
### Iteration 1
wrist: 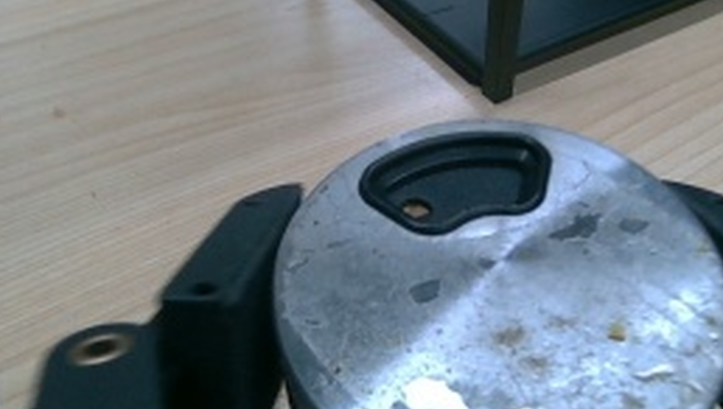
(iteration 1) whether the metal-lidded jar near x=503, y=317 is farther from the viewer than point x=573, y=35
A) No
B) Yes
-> A)

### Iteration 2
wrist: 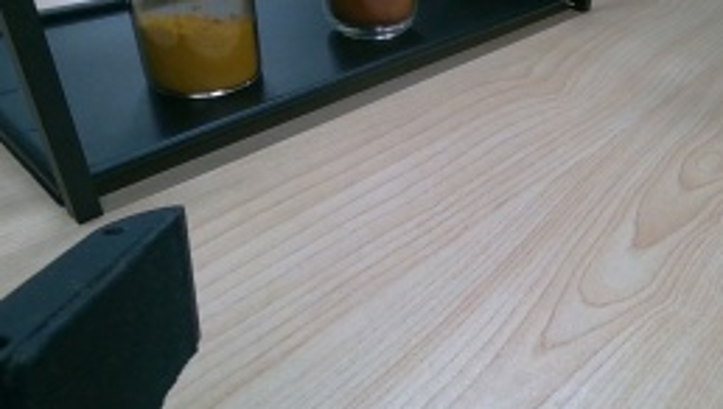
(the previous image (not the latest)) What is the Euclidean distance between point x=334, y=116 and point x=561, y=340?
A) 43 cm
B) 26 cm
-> B)
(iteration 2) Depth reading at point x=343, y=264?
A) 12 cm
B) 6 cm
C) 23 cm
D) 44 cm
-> C)
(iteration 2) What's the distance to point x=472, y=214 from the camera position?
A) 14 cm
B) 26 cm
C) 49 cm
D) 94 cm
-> B)
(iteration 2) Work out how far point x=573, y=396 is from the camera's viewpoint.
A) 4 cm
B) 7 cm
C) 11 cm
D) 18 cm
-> D)
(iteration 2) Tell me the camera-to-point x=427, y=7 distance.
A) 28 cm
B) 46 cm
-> B)
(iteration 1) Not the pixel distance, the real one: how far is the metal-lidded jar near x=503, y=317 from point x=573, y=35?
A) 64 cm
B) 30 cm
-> B)
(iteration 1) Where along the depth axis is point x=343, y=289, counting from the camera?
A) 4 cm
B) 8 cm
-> B)
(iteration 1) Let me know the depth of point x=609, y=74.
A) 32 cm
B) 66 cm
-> A)
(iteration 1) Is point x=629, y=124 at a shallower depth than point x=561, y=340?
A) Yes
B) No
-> B)
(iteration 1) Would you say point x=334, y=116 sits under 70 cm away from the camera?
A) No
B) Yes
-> B)
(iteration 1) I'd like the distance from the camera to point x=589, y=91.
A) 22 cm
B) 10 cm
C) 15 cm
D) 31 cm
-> D)
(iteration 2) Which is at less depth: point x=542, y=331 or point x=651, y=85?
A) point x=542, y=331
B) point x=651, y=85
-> A)
